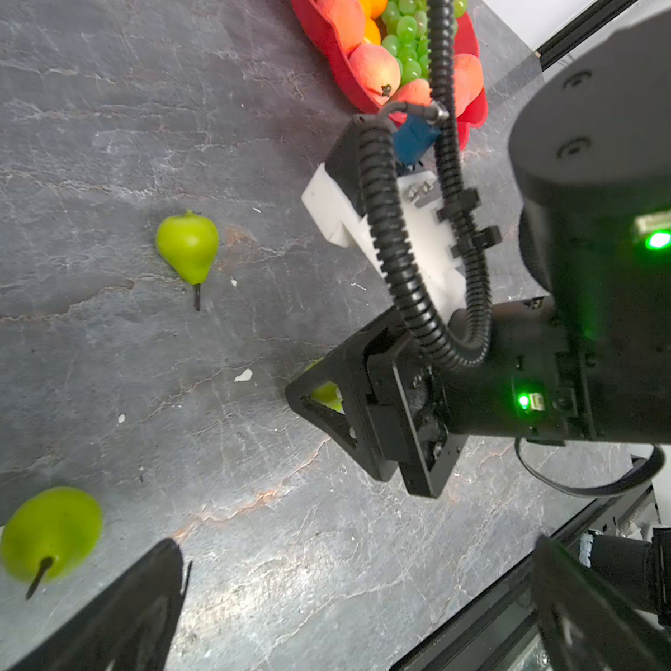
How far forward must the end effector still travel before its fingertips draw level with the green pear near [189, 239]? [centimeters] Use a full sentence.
The approach depth from the fingertips to the green pear near [189, 239] is about 13.2 centimeters.
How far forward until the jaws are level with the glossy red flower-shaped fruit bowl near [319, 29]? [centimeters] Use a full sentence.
Along the tool axis, the glossy red flower-shaped fruit bowl near [319, 29] sits beyond the tool tip by 27.6 centimeters.
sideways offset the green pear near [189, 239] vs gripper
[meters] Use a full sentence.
The lateral offset of the green pear near [189, 239] from the gripper fingertips is 0.084 meters to the left.
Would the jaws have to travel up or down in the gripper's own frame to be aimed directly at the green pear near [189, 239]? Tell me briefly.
Move the gripper up.
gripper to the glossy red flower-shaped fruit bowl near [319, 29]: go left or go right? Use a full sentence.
To line up with the glossy red flower-shaped fruit bowl near [319, 29], the gripper must shift left.
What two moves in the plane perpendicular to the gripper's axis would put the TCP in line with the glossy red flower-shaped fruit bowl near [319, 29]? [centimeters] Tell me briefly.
Move 2.4 centimeters to the left and 15.4 centimeters up.
